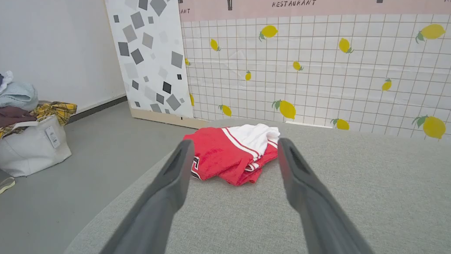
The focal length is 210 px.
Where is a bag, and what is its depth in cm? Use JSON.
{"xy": [28, 151], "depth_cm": 105.1}
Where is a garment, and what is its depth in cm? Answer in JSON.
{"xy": [233, 149], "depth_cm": 37.6}
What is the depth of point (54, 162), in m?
1.150
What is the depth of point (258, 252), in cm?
25.2
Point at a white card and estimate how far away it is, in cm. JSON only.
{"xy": [51, 134], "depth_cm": 111.4}
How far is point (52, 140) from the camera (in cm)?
112.2
